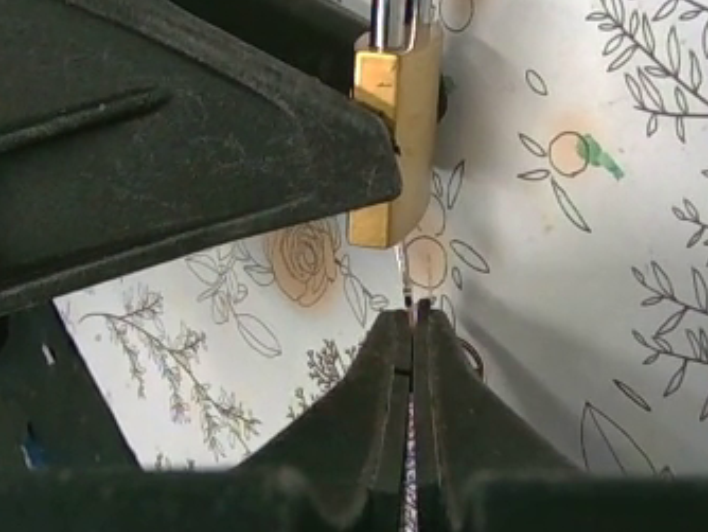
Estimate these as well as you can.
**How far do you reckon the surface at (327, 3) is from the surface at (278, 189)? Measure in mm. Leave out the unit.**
50

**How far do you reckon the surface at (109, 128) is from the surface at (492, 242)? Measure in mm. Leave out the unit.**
72

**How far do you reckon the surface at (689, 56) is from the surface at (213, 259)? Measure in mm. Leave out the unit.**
148

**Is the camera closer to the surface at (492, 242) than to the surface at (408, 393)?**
nope

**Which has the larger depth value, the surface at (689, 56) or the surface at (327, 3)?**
surface at (327, 3)

